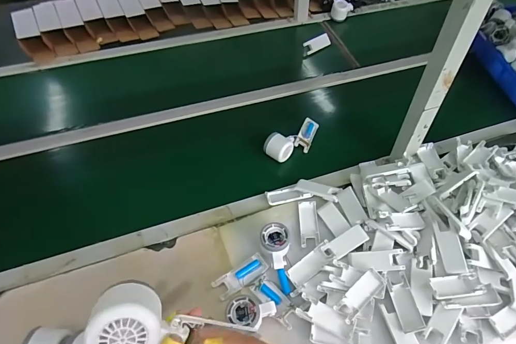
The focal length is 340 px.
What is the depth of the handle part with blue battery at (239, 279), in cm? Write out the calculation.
Endpoints: (220, 298), (269, 265)
Physical size ≈ 11.3 cm
Size in pixels = √((269 - 220)² + (298 - 265)²) = 59 px
Depth = focal length × physical size / size in pixels = 340 × 11.3 / 59 = 65.1 cm
